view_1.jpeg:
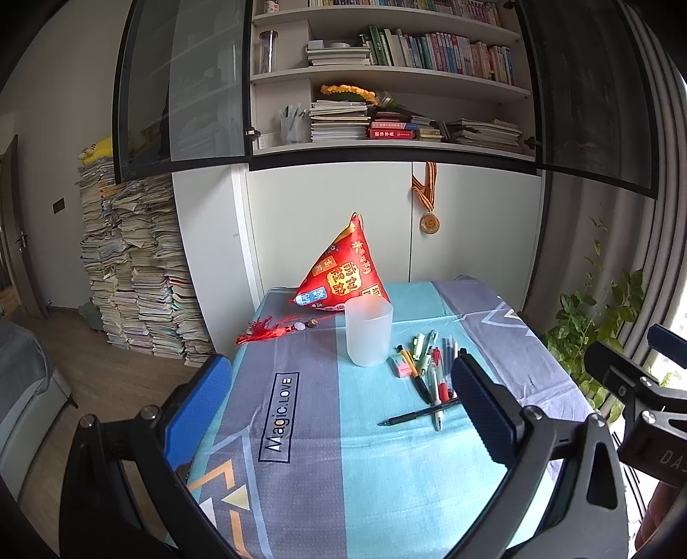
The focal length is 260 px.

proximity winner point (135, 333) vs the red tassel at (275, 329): red tassel at (275, 329)
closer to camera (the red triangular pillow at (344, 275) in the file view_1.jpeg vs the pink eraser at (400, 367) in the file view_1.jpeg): pink eraser
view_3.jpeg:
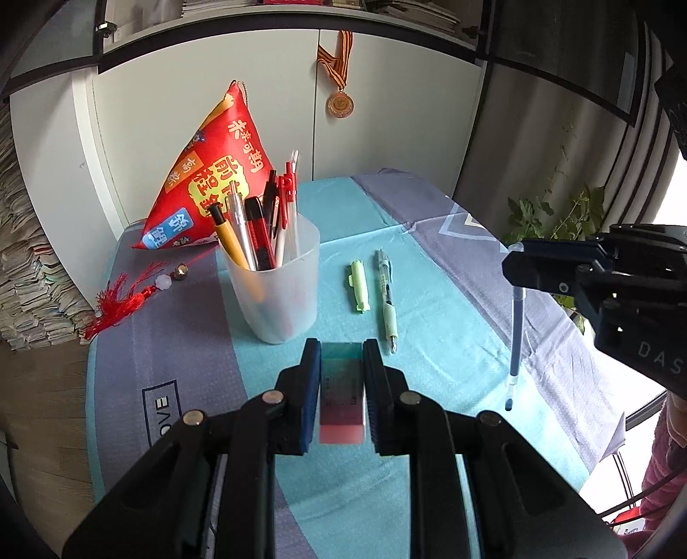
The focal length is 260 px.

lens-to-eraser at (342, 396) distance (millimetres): 107
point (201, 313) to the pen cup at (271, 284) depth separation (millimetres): 69
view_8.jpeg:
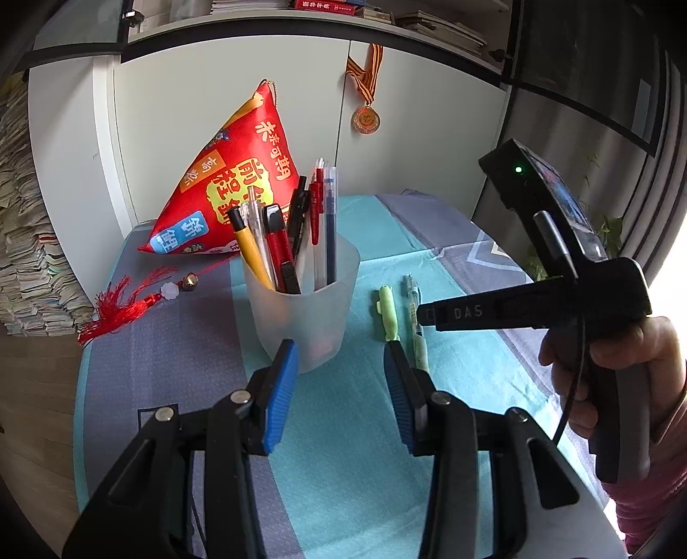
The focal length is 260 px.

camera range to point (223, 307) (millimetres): 236
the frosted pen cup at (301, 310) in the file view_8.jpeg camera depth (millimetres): 145
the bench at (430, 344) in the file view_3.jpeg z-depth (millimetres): 238
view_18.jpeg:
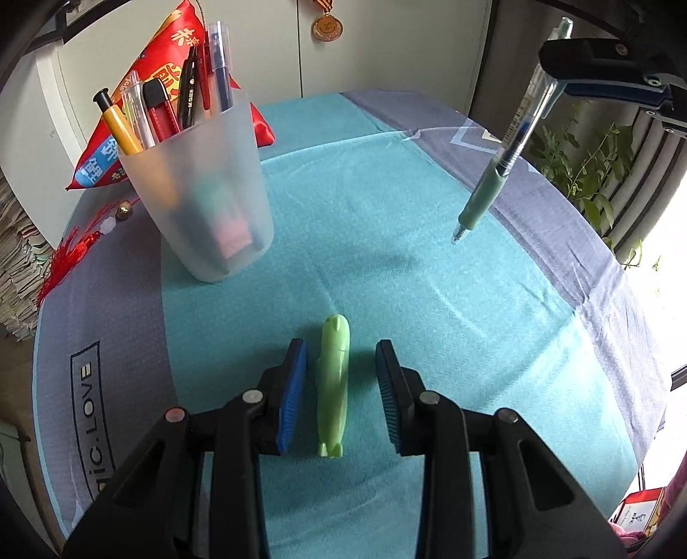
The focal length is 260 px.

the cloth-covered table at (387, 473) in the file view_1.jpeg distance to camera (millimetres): 239
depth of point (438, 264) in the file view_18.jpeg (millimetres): 159
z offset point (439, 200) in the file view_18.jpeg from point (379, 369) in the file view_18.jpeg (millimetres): 84
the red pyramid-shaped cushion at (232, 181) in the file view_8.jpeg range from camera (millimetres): 216
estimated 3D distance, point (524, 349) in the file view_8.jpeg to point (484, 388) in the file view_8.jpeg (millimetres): 83
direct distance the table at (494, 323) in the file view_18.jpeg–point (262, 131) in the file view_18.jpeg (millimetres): 257
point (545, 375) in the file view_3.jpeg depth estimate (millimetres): 212
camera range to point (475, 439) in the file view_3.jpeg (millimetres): 62
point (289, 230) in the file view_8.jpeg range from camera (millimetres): 177
